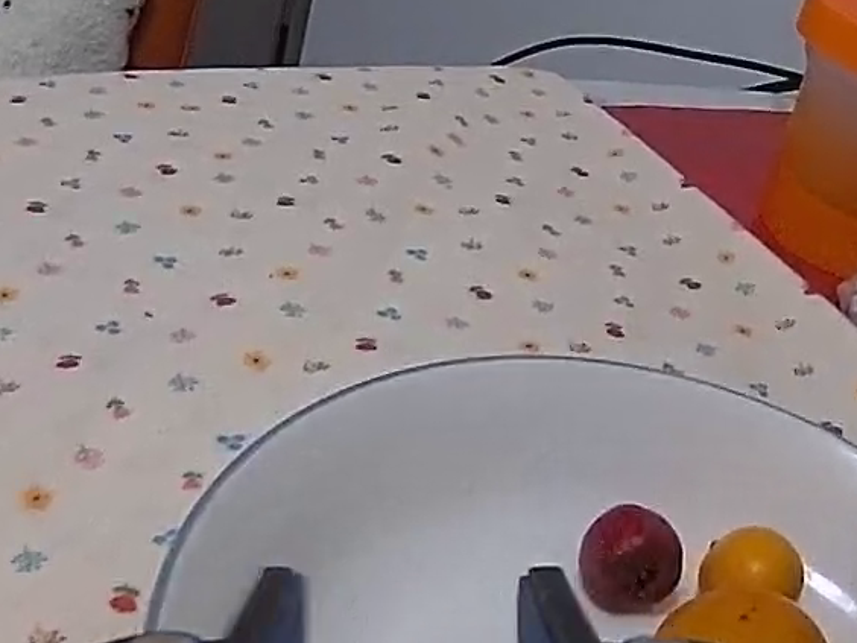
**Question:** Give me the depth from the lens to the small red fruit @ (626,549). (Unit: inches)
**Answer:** I'd say 10 inches.

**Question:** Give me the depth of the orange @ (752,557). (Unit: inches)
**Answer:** I'd say 10 inches.

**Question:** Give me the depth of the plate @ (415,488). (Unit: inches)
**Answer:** I'd say 10 inches.

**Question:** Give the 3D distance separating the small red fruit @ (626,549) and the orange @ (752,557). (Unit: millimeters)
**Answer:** I'd say 31 millimeters.

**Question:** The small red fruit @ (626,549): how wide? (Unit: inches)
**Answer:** 1 inch or so.

